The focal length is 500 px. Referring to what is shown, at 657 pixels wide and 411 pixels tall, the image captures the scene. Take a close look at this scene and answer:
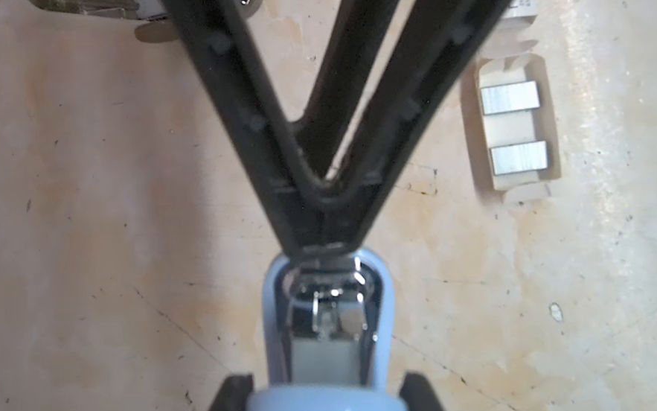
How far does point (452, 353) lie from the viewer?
0.832 feet

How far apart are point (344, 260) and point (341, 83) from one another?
1.44 inches

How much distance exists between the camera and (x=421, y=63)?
76 mm

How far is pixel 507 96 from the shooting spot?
0.237 meters

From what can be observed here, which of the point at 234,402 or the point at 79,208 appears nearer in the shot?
the point at 234,402

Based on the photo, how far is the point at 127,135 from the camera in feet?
0.866

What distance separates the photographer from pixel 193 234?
0.864ft

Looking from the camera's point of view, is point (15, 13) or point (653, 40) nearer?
point (653, 40)

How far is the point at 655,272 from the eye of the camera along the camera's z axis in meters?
0.242

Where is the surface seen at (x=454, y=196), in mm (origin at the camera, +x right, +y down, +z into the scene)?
(61, -6, 249)

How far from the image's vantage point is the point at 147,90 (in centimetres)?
26.1

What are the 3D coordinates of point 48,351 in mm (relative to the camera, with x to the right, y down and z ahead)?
(-145, 68, 275)

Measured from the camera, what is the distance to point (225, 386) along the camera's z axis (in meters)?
0.096

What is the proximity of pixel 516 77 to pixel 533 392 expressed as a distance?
5.43 inches

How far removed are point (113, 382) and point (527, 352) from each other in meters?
0.205

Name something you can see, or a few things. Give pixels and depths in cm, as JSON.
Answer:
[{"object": "staples", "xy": [510, 98], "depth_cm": 23.7}]

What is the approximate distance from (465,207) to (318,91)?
152mm
